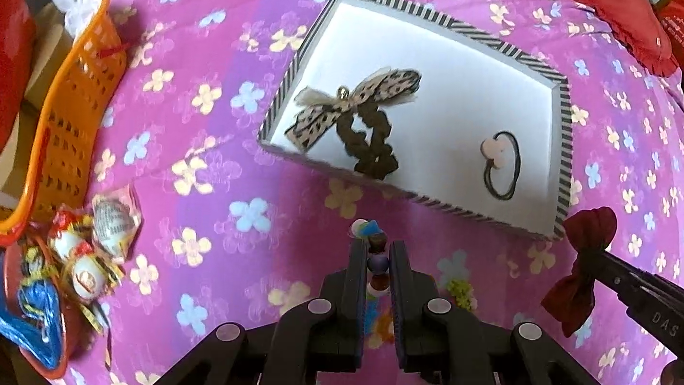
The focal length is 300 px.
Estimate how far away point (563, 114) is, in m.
0.327
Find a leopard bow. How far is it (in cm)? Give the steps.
Pixel: (388, 86)
Edges: (290, 127), (407, 69)
Span in pixels = sqrt((407 - 290)^2 + (127 - 69)^2) = 131 px
True span: about 12.0 cm
Depth = focal length * true span / span in pixels = 300 * 12.0 / 131 = 27.5 cm
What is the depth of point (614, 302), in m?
0.301
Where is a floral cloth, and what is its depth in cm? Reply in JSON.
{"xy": [244, 231], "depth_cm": 26.3}
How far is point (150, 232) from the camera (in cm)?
24.4
